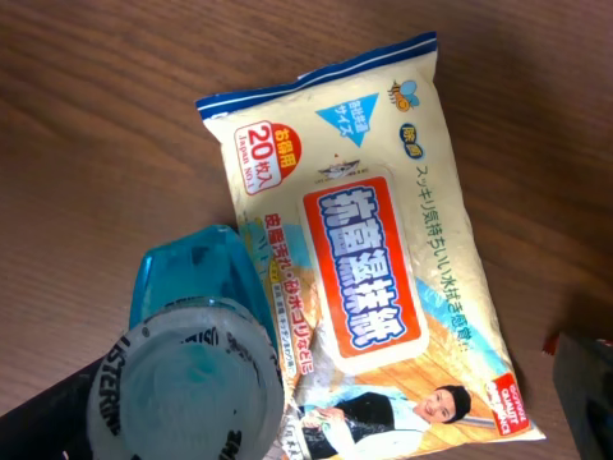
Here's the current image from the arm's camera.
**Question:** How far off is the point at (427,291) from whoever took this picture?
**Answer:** around 0.204 m

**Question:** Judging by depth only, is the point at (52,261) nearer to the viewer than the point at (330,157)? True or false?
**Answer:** false

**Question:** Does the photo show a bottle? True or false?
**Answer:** true

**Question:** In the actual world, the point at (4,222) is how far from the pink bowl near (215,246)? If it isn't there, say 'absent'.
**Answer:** absent

